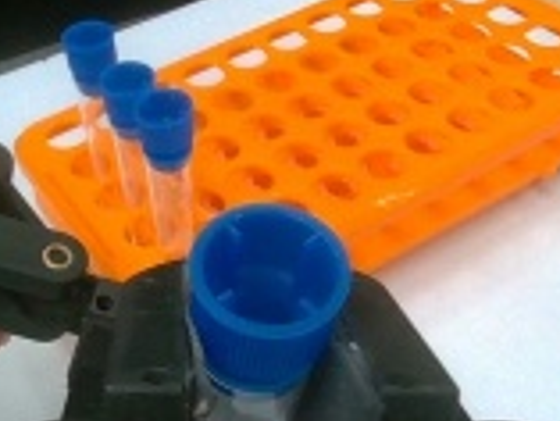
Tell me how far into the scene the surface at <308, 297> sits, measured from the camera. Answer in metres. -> Around 0.091 metres.
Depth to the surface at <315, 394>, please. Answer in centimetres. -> Depth: 9.0 centimetres.
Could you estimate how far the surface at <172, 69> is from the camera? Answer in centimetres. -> Roughly 34.7 centimetres from the viewpoint.
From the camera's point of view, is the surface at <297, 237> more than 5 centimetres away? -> Yes
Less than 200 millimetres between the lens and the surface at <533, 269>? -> No
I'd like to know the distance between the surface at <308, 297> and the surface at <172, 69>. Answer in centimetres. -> Around 27.1 centimetres.
